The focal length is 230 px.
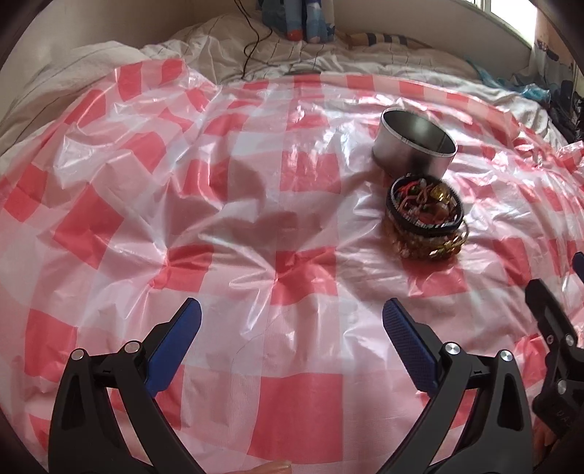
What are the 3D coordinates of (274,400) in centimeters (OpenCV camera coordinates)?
(-0.9, 9.6, 10.8)

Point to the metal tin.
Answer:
(414, 144)

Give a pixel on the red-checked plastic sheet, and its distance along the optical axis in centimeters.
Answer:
(292,204), 19.4 centimeters

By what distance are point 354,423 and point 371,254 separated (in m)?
0.12

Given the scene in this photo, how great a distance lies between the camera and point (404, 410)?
0.09 metres

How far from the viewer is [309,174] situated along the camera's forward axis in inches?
8.24

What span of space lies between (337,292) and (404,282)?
0.05 meters

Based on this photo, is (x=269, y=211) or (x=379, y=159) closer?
(x=269, y=211)

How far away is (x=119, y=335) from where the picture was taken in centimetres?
11.8

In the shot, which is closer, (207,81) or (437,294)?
(437,294)

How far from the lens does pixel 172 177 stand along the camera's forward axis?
221 millimetres

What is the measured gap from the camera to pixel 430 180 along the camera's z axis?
186 mm

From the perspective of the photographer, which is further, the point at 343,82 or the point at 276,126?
the point at 343,82

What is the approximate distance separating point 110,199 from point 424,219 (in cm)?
27.1

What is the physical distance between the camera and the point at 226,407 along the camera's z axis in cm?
10.6

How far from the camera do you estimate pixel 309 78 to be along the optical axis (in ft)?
1.31

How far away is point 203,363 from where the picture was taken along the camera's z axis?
0.415 feet

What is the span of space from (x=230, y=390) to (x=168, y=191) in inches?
7.69

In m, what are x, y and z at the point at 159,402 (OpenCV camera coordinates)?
(-0.092, 0.116, 0.106)
